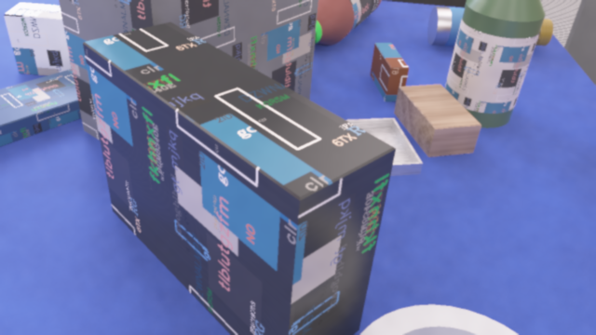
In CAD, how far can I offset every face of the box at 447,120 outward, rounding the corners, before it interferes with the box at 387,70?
Approximately 2 centimeters.
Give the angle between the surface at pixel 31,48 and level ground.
Approximately 90°.
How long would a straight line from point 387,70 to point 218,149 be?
Approximately 31 centimeters.
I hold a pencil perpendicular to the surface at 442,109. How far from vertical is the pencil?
Approximately 0°.
